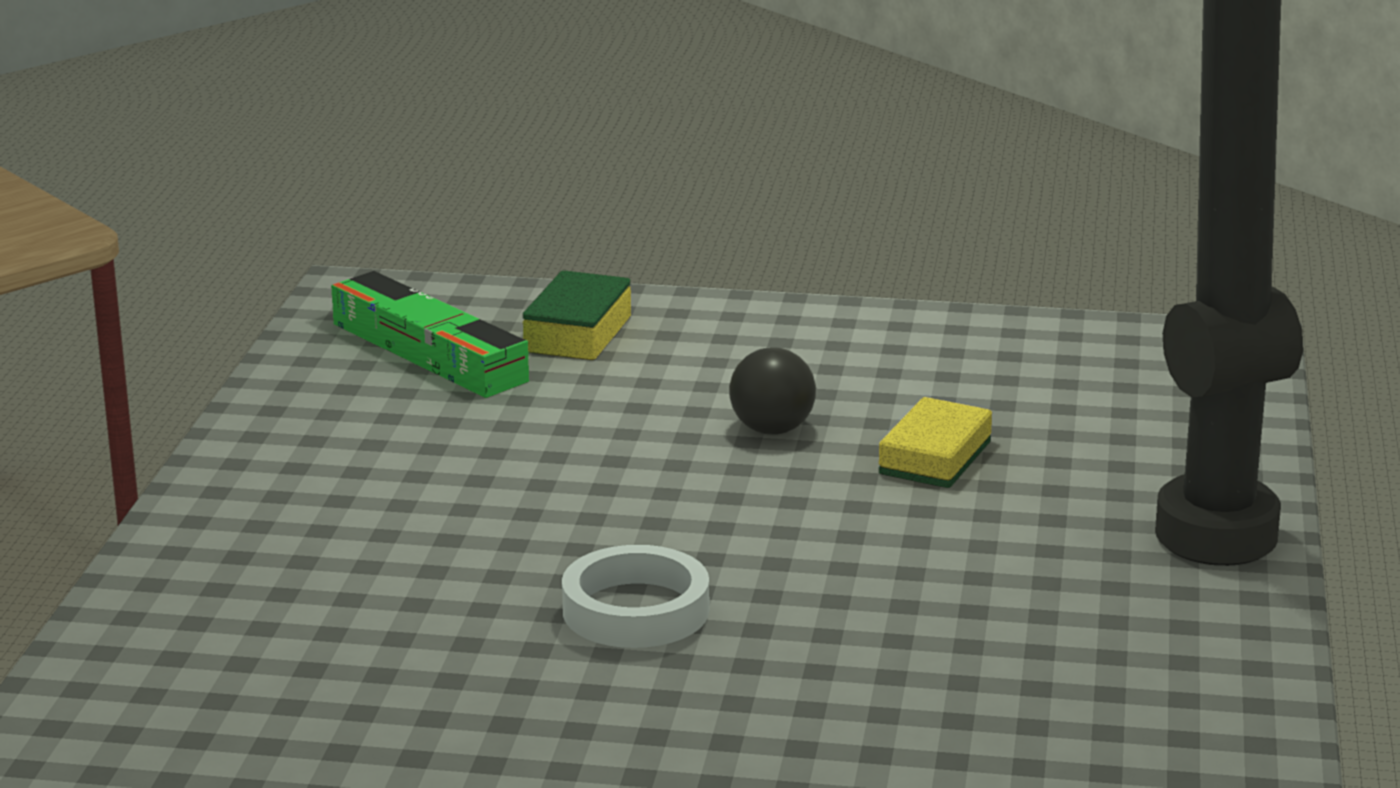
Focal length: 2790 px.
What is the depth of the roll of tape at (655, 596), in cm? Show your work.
Real span ≈ 9.7 cm
Endpoints: (562, 596), (708, 596)
Span in the image = 708 − 562 = 146 px
Depth = focal length × real span ÷ span in the image = 2790 × 9.7 ÷ 146 = 185.4 cm
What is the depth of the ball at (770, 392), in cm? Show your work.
Real span ≈ 6.5 cm
Endpoints: (742, 421), (803, 360)
Span in the image = √((803 − 742)² + (421 − 360)²) = 86 px
Depth = focal length × real span ÷ span in the image = 2790 × 6.5 ÷ 86 = 210.9 cm
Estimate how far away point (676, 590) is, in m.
1.92
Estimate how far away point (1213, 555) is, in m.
1.94
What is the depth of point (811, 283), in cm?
425.2
